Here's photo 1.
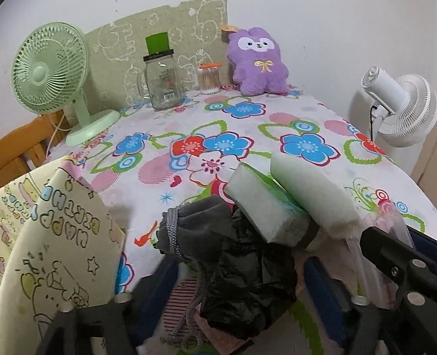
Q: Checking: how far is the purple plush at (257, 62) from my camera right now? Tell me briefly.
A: 433 millimeters from the camera.
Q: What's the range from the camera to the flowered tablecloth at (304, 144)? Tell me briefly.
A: Approximately 267 millimeters.
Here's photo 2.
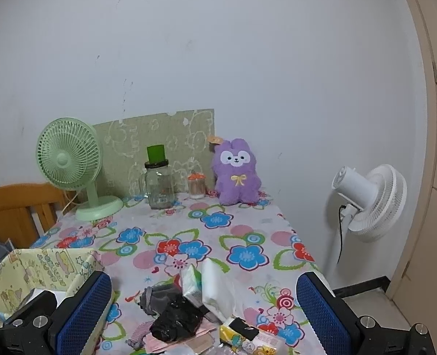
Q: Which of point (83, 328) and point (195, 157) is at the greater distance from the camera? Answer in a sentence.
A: Point (195, 157) is deeper.
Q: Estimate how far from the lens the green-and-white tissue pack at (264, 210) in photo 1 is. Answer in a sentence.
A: It's 109 millimeters away.
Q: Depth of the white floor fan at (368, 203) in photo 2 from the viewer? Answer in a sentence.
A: The white floor fan at (368, 203) in photo 2 sits about 635 millimeters away.
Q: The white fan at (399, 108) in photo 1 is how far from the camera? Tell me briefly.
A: Roughly 444 millimeters.
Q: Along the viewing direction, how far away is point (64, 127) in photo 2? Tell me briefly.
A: Approximately 491 millimeters.
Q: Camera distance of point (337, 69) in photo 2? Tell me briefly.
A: Maybe 707 millimeters.
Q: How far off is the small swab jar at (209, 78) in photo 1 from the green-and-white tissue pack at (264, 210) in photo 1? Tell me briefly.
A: Best guess: 475 millimeters.
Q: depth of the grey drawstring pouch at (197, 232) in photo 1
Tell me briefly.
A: Roughly 133 millimeters.
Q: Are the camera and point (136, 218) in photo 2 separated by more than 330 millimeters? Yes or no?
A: Yes
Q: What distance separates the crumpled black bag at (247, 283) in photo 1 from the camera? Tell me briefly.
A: Estimated at 94 millimeters.
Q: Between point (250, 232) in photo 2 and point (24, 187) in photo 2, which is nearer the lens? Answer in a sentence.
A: Point (250, 232) in photo 2 sits closer.
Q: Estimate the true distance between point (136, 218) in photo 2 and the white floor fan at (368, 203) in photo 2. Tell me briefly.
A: 747 millimeters or so.
